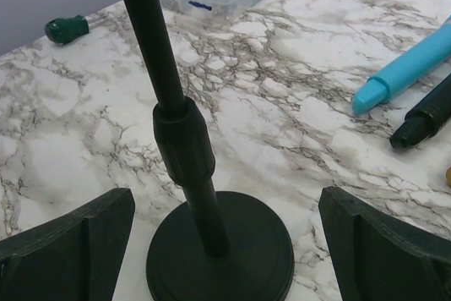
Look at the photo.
Compute the distance between the fingertips and the black jointed stand post at x=219, y=270.
Options: 39 mm | 63 mm | 103 mm | 169 mm
=> 103 mm
